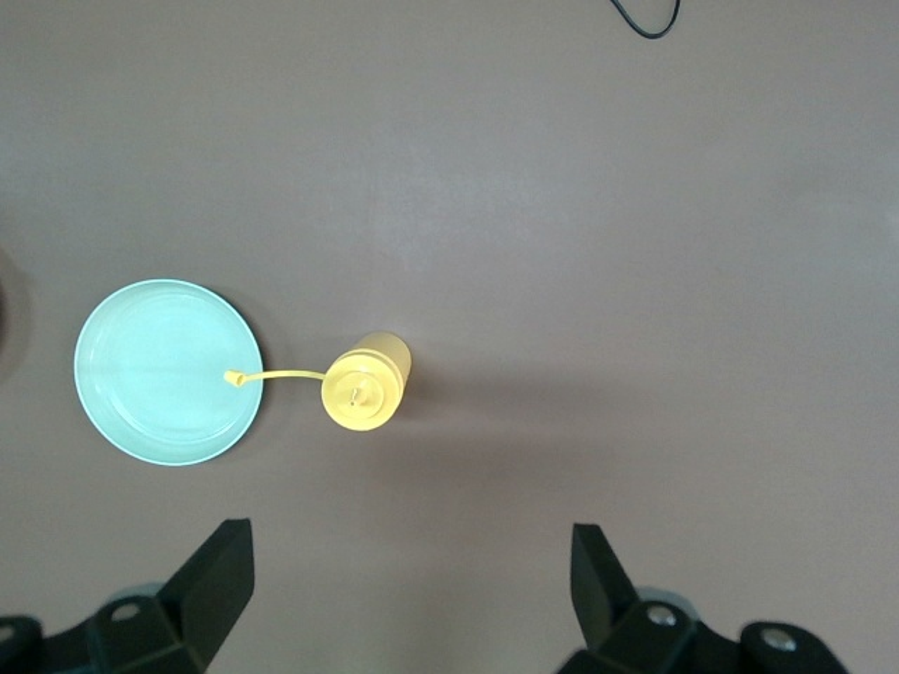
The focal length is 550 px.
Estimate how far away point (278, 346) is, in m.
0.587
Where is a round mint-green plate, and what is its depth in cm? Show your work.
Location: (158, 347)
Edge pixels: (168, 280), (168, 465)
Apparent span = 465 - 280 = 185 px
Actual span ≈ 19.8 cm
Depth = focal length × actual span / apparent span = 550 × 19.8 / 185 = 58.9 cm
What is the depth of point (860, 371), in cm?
59.0
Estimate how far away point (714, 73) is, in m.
0.554
